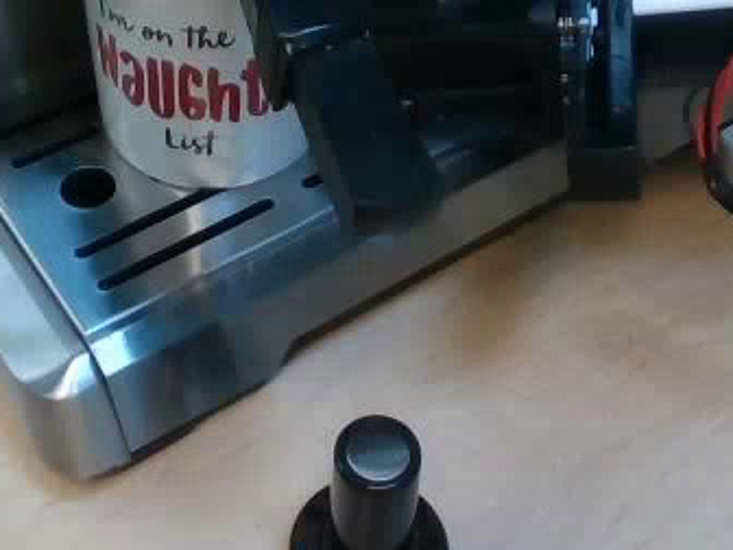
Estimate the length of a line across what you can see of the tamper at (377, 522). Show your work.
True size ≈ 4.6 cm
Opposite edges: (290, 548), (430, 507)
Size in pixels = √((430 - 290)² + (548 - 507)²) = 146 px
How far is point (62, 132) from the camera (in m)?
0.47
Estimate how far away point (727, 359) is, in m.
0.47
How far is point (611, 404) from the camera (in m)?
0.46
